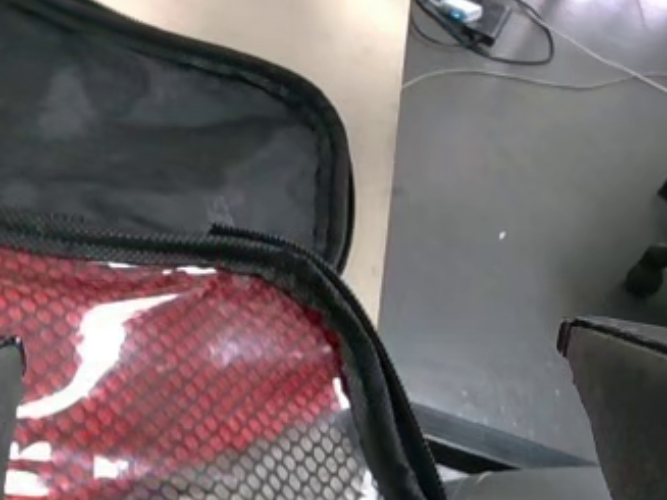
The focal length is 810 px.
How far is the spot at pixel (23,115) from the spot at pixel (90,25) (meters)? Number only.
0.054
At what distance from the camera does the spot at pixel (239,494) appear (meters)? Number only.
0.176
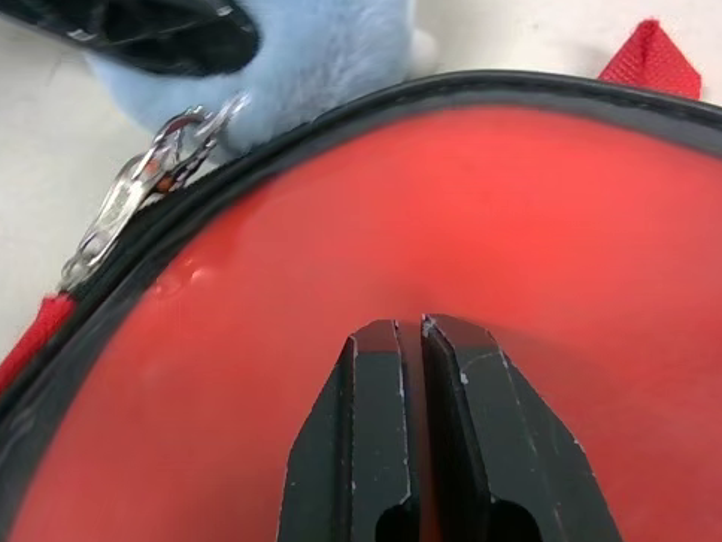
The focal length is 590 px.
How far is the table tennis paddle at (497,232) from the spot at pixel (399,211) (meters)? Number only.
0.020
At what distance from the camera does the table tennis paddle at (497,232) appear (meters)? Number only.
0.115
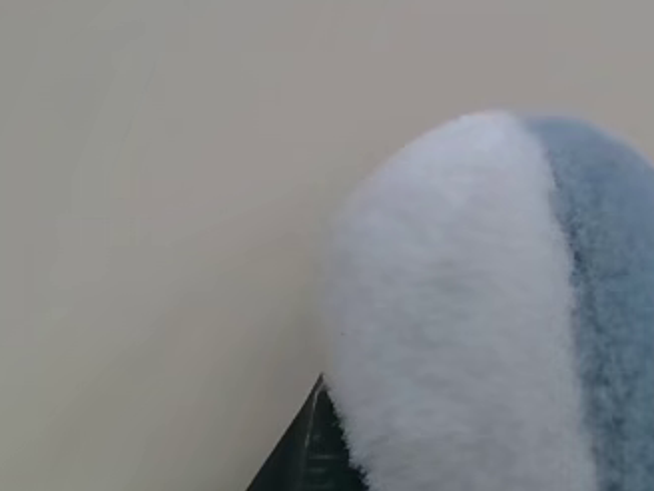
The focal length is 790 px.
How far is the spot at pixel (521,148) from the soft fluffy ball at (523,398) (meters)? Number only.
0.025
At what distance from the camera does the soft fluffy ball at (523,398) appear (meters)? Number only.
0.063
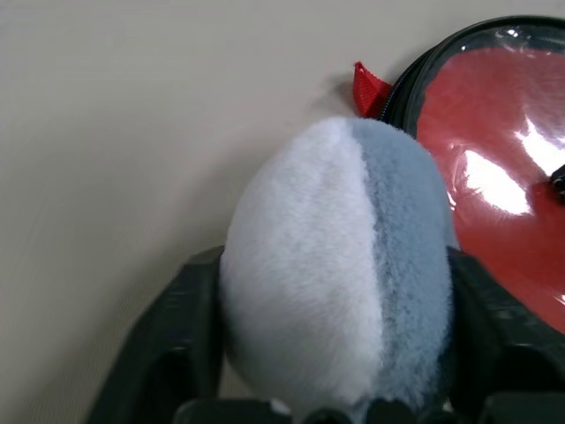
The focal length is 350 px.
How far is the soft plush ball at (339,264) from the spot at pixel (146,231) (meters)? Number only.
0.073
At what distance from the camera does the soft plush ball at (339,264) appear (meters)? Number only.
0.064
